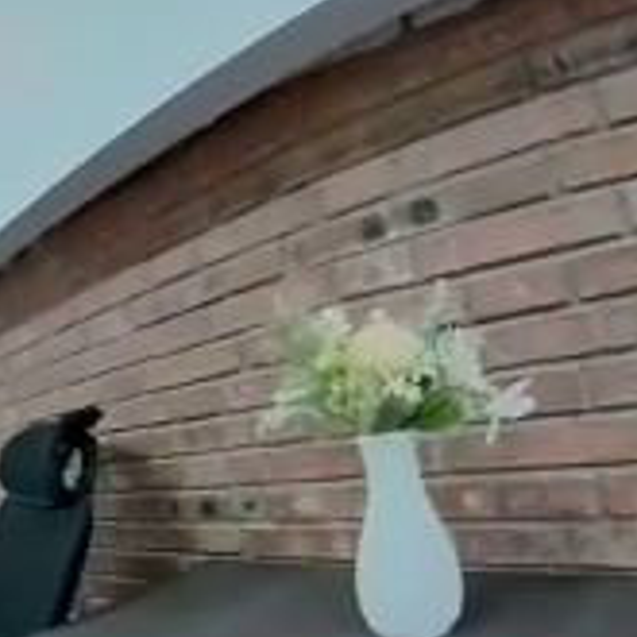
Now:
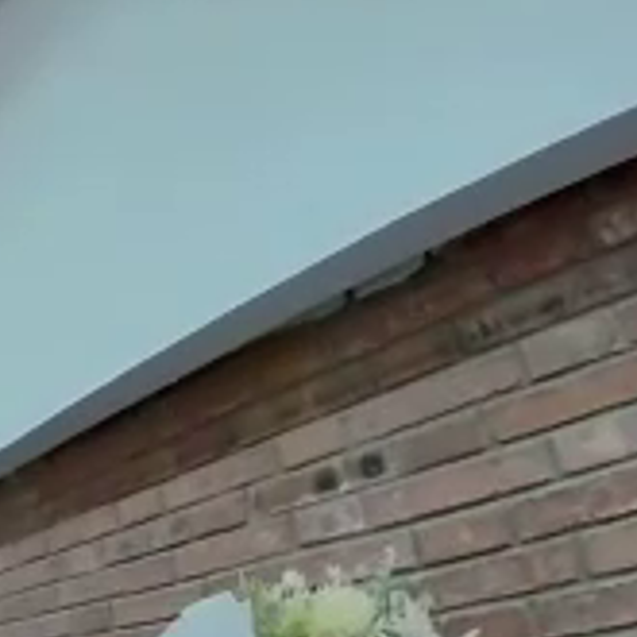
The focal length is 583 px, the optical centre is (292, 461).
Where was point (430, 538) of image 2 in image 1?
[482, 292]
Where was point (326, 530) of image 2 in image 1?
[369, 282]
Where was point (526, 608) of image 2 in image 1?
[580, 371]
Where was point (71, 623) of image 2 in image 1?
[102, 390]
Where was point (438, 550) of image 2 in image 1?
[489, 305]
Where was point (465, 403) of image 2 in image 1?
[531, 145]
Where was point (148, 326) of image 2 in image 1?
[179, 57]
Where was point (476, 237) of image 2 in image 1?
out of view
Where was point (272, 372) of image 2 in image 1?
[316, 111]
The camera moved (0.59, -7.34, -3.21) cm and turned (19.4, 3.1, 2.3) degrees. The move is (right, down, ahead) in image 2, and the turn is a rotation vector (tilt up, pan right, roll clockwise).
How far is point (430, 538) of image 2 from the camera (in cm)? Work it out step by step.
Match in image 1: (482, 292)
Lens distortion: too large to triangulate
Estimated depth ≈ 71.1 cm
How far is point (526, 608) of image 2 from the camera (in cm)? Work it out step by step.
Match in image 1: (580, 371)
Lens distortion: too large to triangulate
Estimated depth ≈ 63.8 cm
